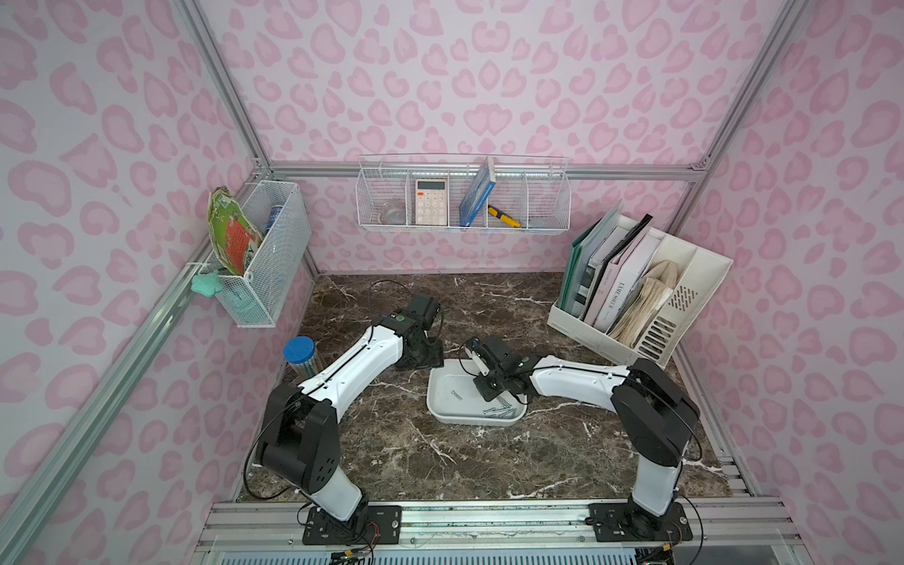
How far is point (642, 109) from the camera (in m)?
0.87
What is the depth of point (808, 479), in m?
0.71
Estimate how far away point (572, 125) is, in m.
0.90
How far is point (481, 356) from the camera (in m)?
0.75
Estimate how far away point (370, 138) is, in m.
0.92
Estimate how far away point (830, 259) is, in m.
0.67
